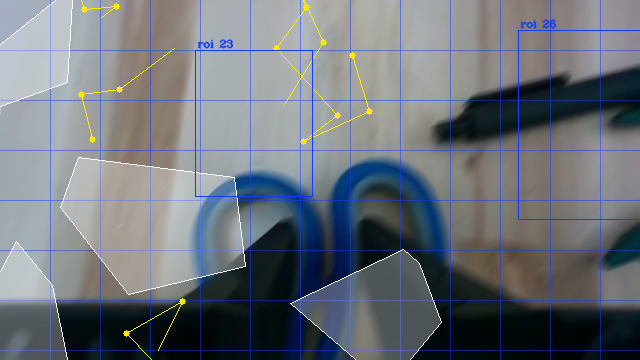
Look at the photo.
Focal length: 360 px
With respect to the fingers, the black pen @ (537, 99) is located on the right.
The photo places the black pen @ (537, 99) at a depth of 9.3 cm.
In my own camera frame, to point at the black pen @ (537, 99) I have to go up.
